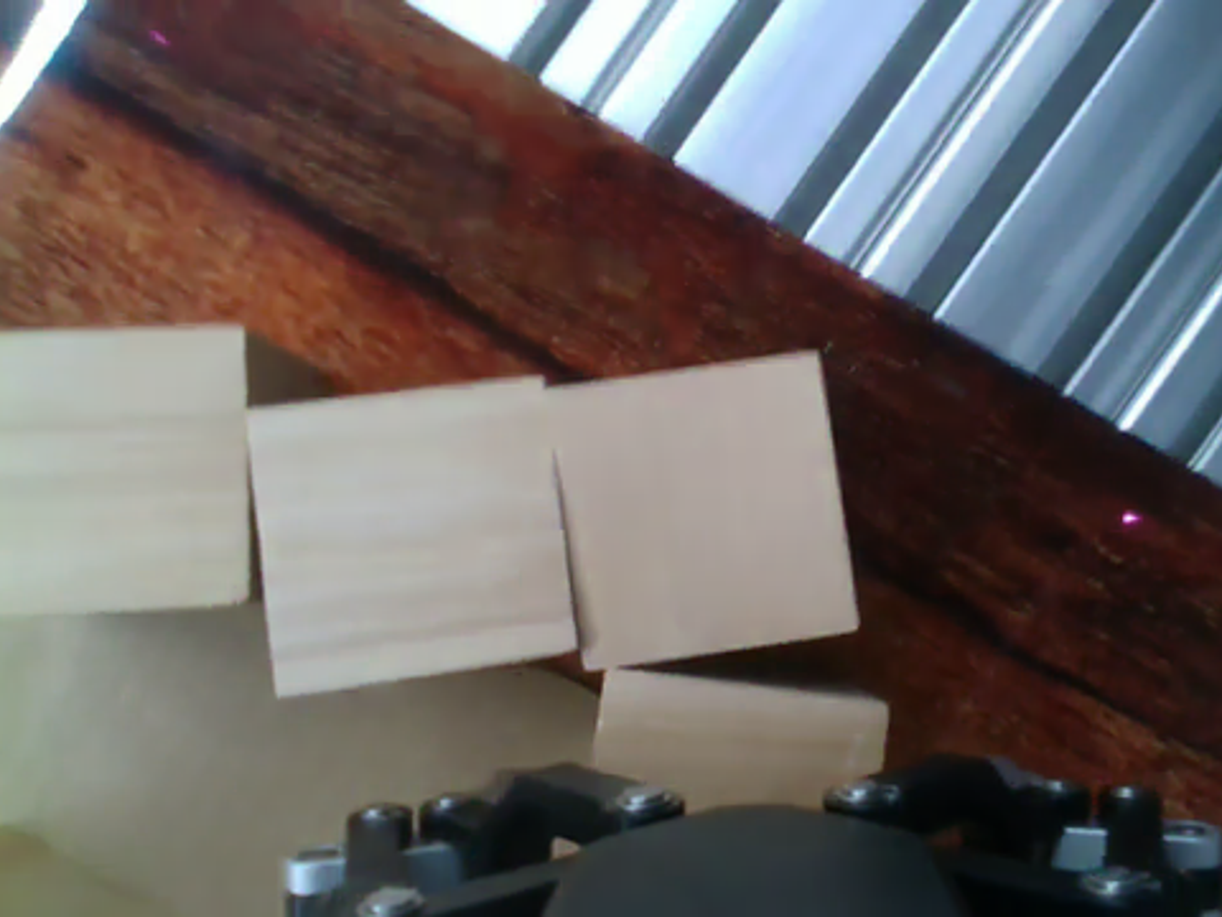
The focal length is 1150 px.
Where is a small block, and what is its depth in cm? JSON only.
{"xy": [400, 480], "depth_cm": 23.5}
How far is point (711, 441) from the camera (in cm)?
24.0
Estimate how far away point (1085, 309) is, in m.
0.303
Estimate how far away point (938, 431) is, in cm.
30.1
